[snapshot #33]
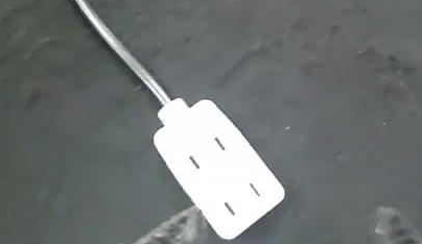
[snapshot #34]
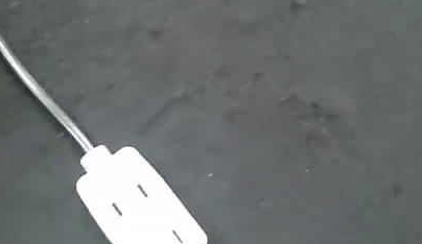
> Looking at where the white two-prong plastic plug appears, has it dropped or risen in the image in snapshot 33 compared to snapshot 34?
Risen.
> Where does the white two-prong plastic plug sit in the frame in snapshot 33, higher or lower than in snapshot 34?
Higher.
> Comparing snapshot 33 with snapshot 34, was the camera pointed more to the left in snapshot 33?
Yes.
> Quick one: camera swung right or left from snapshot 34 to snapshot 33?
Left.
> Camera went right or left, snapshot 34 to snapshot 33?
Left.
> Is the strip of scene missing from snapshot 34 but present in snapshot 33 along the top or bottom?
Bottom.
